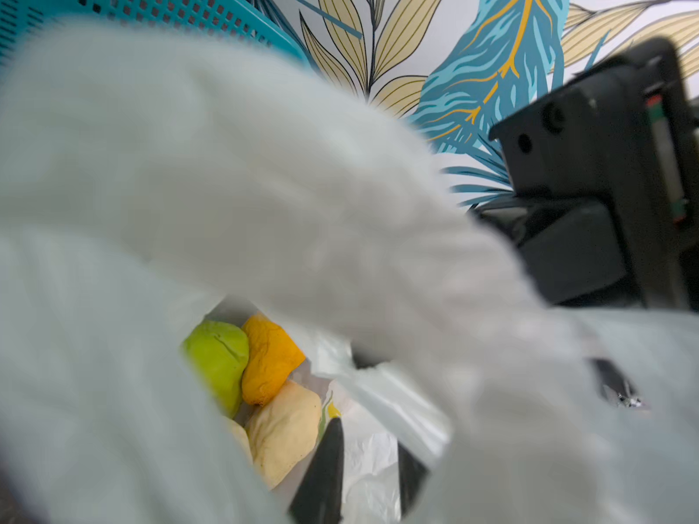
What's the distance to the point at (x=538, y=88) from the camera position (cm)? 53.5
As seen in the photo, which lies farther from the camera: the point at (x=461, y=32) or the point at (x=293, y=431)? point at (x=461, y=32)
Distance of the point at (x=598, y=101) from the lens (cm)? 6.9
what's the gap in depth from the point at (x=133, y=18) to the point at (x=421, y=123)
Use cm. 28.6
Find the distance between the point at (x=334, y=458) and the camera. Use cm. 7.6
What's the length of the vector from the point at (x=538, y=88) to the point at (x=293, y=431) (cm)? 66.9
